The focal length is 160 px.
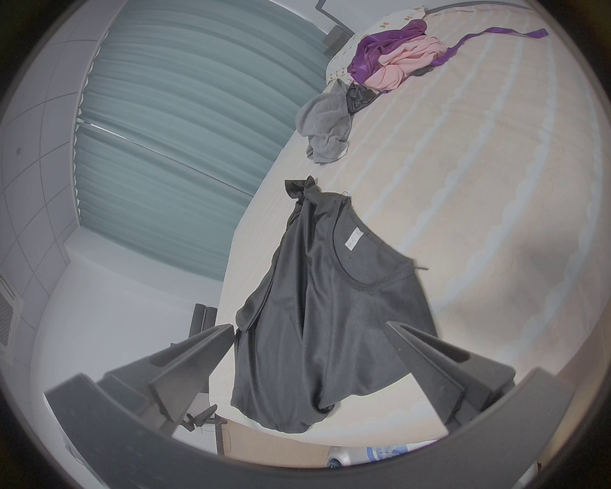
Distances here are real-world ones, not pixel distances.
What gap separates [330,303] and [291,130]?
157.2cm

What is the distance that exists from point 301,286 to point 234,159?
1.564 meters

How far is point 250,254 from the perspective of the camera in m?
0.709

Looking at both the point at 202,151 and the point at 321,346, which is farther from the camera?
the point at 202,151

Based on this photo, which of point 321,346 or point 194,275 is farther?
point 194,275

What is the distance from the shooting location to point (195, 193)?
1517mm

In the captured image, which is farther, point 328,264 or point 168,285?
point 168,285

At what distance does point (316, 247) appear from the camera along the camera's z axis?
0.304m

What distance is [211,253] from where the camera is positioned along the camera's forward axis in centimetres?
209.7

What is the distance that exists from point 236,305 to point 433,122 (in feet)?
2.571

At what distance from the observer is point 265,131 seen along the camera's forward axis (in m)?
1.284

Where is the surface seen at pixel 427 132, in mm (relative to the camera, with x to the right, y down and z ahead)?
(182, -166, 179)

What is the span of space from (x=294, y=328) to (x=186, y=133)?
179.0cm

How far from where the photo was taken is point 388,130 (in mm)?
254

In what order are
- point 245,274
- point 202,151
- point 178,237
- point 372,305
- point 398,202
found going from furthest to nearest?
point 178,237
point 202,151
point 245,274
point 398,202
point 372,305

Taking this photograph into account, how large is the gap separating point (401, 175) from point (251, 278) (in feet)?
1.756

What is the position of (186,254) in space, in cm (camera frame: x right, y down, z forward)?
(-166.2, 13.6, 200.8)

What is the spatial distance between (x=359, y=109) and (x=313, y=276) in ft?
1.513

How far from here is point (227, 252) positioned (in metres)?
2.130

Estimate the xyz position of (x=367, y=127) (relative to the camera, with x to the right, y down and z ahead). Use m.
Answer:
(0.142, -0.267, 0.312)

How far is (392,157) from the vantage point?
228mm

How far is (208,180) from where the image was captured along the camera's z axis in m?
1.466

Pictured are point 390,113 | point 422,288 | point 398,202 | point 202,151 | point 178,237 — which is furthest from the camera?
point 178,237
